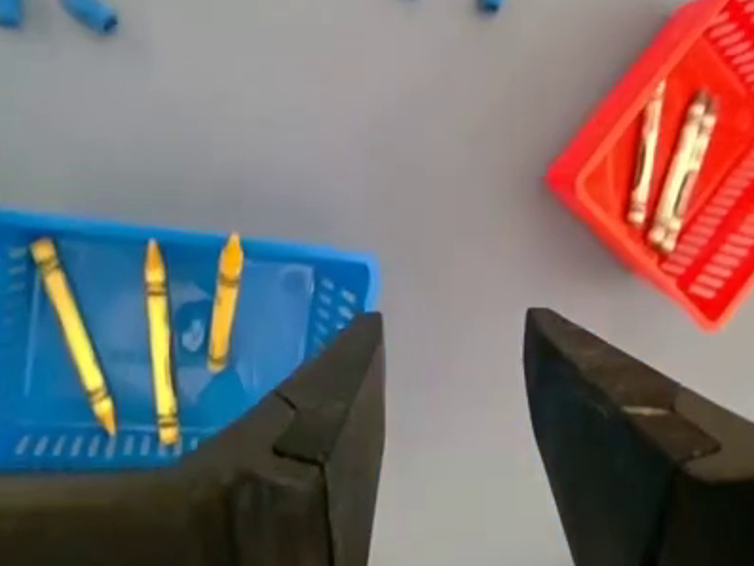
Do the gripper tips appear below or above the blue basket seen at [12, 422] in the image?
Above

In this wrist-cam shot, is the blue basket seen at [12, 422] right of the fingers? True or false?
False

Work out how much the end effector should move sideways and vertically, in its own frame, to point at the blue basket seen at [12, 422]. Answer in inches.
left 6.8, down 4.2

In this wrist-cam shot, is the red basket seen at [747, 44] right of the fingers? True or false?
True

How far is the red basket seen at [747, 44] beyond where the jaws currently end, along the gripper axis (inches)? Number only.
9.7

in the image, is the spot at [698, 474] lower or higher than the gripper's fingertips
Lower

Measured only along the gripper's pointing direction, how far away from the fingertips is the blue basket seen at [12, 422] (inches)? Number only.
4.7

